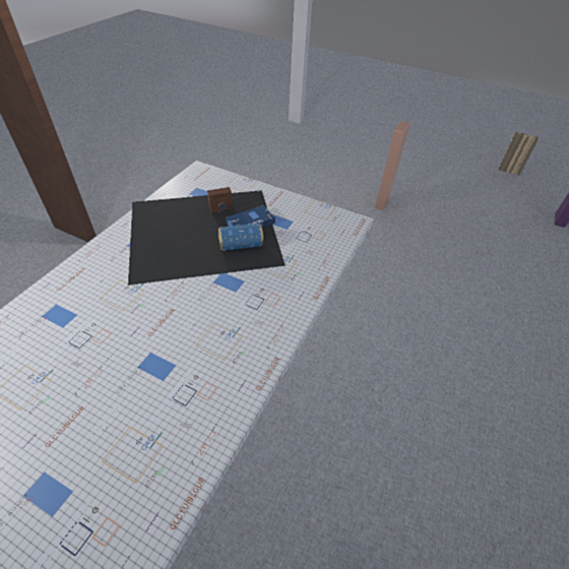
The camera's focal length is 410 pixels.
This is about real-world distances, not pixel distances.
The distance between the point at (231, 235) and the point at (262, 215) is 16.8 centimetres.
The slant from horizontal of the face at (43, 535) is 0 deg.
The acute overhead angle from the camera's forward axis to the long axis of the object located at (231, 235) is 75 deg.
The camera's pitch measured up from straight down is 43 deg.
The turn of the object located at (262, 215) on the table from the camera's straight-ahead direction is 56 deg.
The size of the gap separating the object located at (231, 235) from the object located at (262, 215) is 1.0 centimetres.
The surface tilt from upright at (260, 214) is 90 deg.
